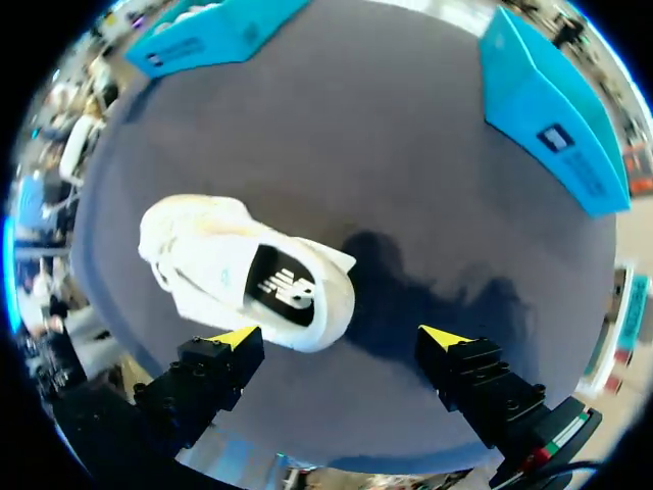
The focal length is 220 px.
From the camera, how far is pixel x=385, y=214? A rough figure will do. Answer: Pixel x=385, y=214 sits about 237mm away.
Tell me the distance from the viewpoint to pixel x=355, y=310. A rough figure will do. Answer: It's 238mm away.
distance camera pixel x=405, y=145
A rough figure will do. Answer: 235mm or so.
